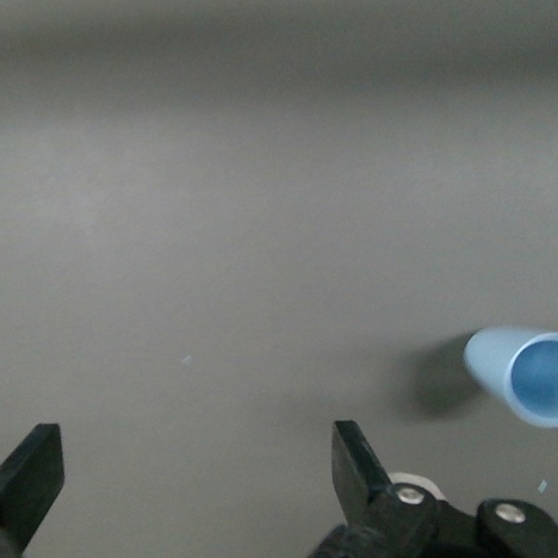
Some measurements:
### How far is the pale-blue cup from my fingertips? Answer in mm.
436

